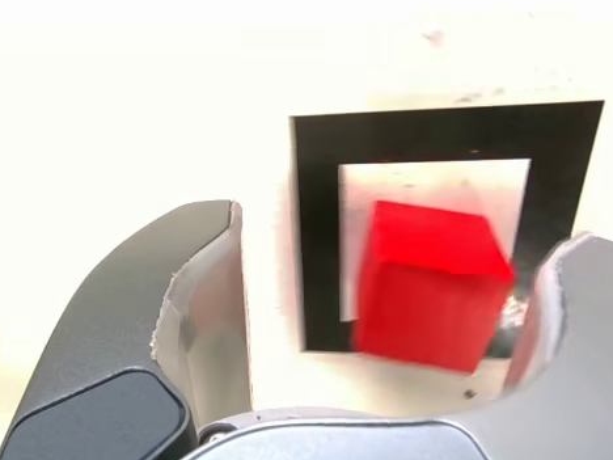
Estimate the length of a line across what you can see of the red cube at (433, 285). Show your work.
Actual span: about 5.6 cm
Edges: (420, 363), (447, 209)
Span in pixels = sqrt((447 - 420)^2 + (363 - 209)^2) = 156 px
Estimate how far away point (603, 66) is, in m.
0.15
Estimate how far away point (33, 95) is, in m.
0.19
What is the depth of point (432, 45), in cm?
15.8
